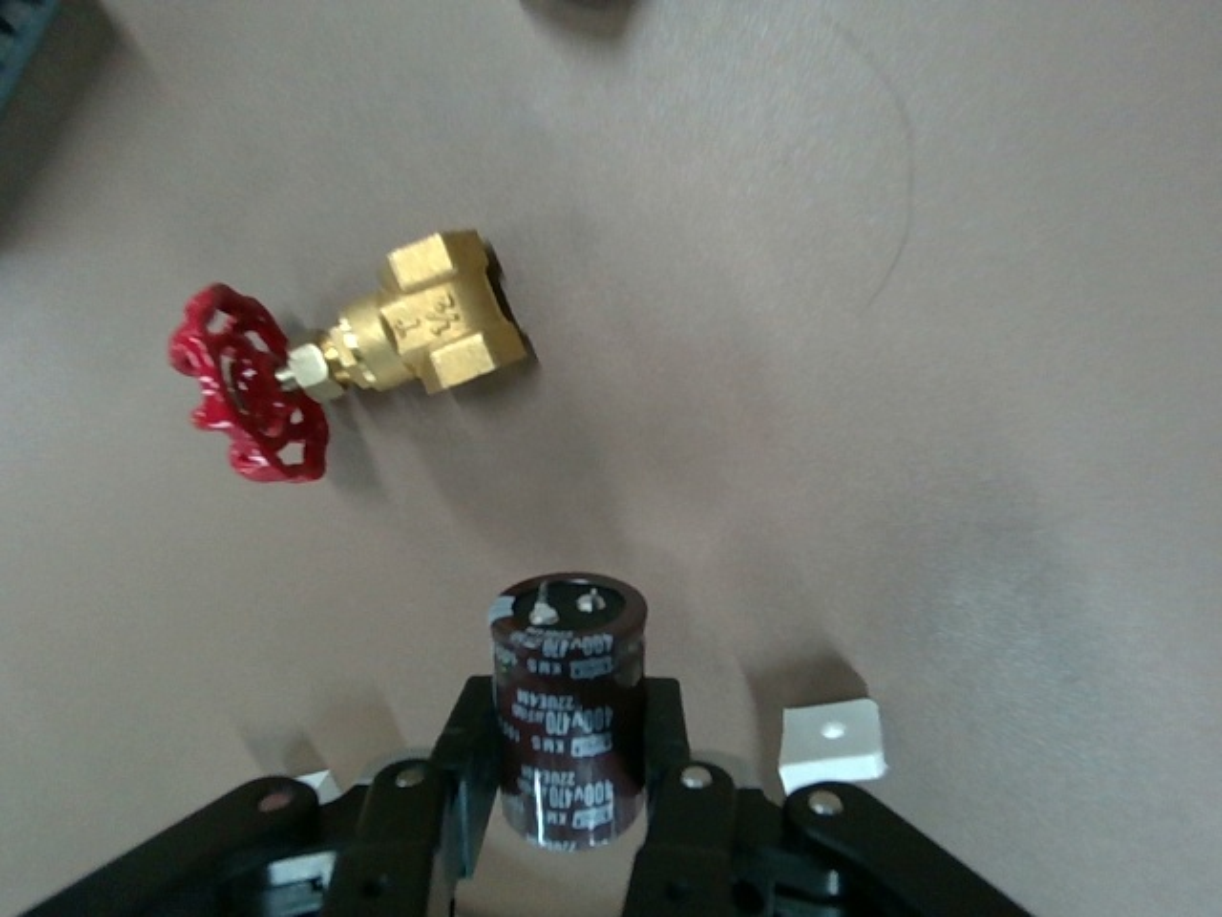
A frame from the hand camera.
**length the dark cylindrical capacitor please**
about 2.1 inches

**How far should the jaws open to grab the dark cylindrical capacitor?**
about 1.1 inches

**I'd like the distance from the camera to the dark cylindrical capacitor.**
about 5.4 inches

